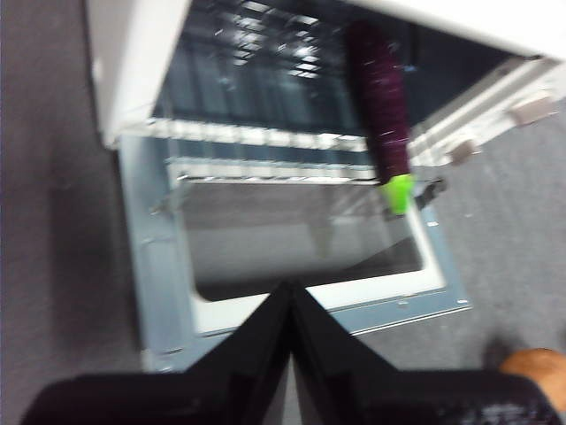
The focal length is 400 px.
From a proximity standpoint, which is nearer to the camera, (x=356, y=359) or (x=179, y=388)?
(x=179, y=388)

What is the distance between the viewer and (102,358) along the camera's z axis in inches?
10.25

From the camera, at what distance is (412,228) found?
1.277ft

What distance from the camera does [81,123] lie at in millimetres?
312

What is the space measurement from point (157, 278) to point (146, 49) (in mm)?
132

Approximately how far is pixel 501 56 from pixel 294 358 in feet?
1.046

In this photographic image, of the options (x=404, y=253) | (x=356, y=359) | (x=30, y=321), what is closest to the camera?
(x=356, y=359)

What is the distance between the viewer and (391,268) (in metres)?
0.411

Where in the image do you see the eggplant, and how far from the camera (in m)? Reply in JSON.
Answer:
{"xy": [380, 106], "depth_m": 0.324}

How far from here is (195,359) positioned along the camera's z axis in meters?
0.242

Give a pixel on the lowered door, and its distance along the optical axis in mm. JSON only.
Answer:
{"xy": [160, 293], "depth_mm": 246}

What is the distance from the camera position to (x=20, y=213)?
269mm

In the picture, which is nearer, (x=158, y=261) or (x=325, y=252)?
(x=158, y=261)

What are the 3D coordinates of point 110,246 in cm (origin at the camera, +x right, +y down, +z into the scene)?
(-12.8, 2.4, 28.8)

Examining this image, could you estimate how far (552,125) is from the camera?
28.70 inches

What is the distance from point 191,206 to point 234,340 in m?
0.251

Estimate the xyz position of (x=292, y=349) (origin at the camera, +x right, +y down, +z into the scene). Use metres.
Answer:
(0.001, 0.039, 0.115)

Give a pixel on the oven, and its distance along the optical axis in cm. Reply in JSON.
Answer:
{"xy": [133, 53], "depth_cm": 20.1}

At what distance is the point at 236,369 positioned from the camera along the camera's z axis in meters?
0.079

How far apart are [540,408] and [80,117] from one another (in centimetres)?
34.1
